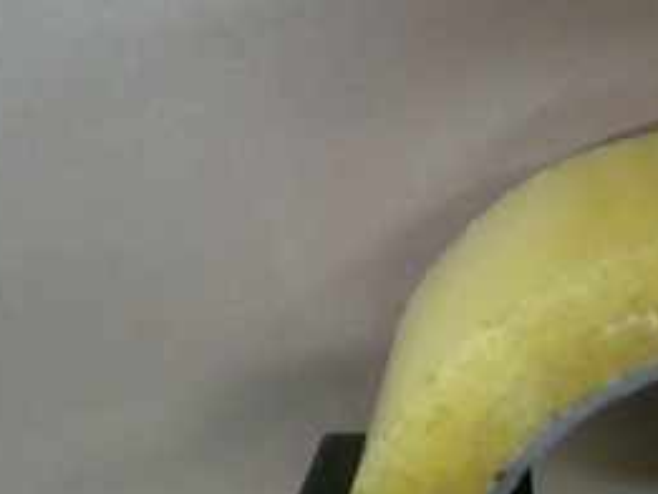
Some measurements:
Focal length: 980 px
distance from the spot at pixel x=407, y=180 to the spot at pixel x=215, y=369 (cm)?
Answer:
about 5.6 cm
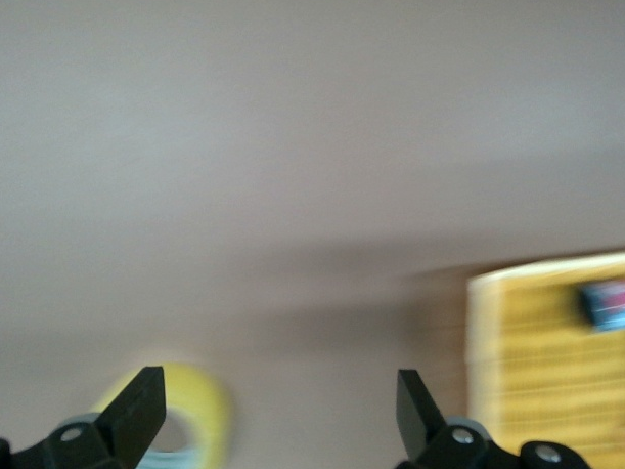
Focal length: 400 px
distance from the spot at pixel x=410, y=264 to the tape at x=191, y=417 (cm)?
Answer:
about 24.4 cm
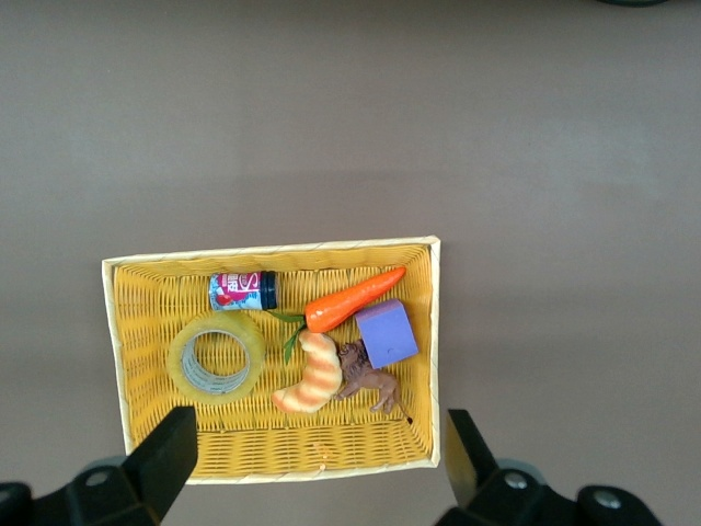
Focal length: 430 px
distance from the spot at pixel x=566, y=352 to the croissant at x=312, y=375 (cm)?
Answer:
about 35.3 cm
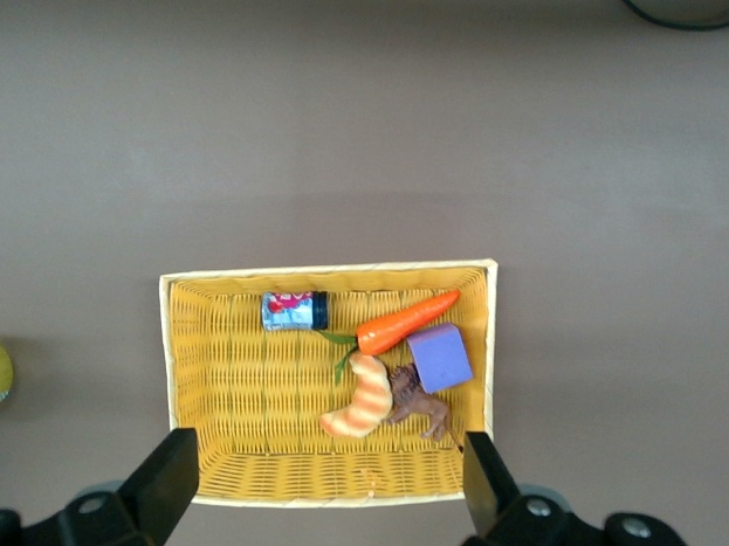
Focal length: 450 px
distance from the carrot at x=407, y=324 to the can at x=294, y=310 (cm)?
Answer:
about 13.9 cm
